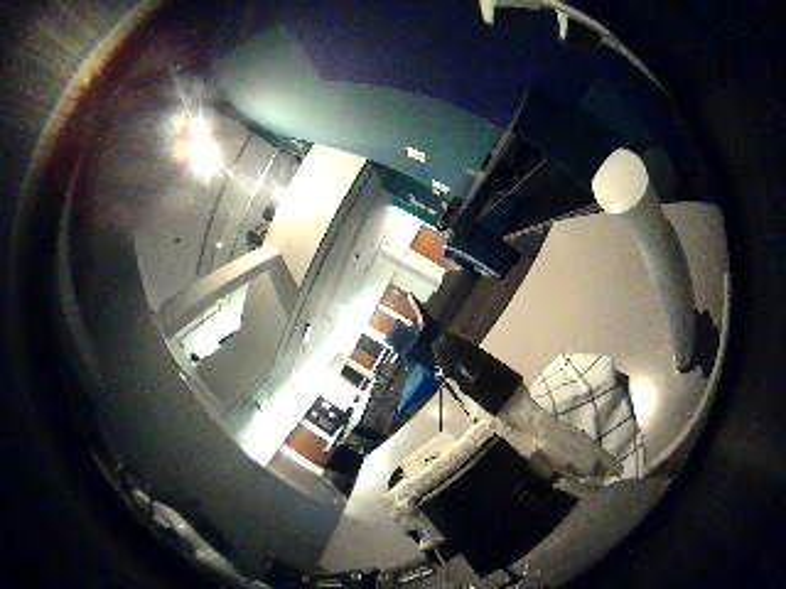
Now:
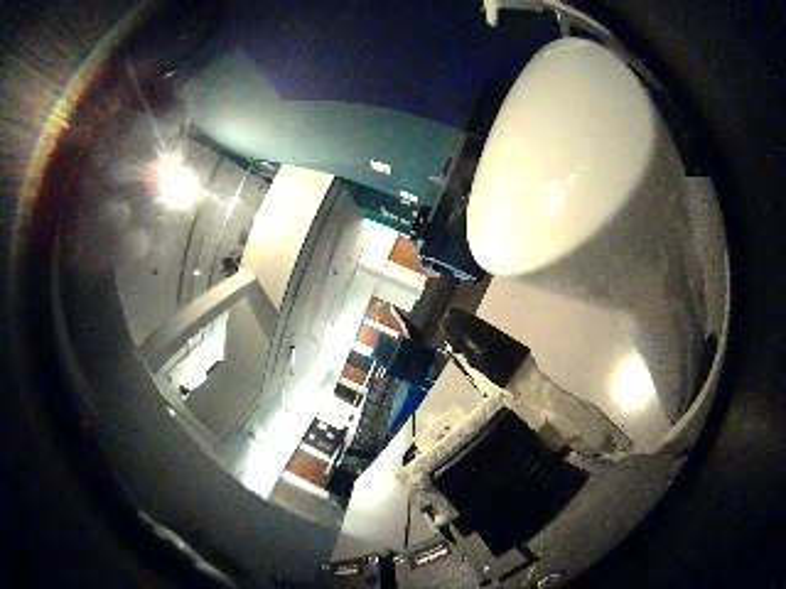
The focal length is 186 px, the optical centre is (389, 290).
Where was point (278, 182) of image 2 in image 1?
[309, 161]
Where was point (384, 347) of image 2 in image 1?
[397, 334]
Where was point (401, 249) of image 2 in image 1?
[424, 239]
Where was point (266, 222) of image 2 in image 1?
[293, 200]
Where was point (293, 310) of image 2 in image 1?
[313, 289]
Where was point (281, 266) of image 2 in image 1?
[304, 244]
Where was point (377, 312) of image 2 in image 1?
[392, 300]
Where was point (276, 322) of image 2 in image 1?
[295, 299]
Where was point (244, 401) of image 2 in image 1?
[254, 373]
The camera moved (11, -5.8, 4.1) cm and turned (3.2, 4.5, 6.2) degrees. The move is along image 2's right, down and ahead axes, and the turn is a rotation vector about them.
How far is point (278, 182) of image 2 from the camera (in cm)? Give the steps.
In image 1: (309, 161)
Lens distortion: too large to triangulate
Depth ≈ 364.6 cm
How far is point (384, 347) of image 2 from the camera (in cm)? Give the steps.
In image 1: (397, 334)
Lens distortion: small
With the camera's turn undone = (397, 334) rotated by (-3.2, -4.5, -6.2) degrees = (388, 345)
Parallax in x = 388 - 384 = 4 px, too small to triangulate
Depth ≈ 314.4 cm
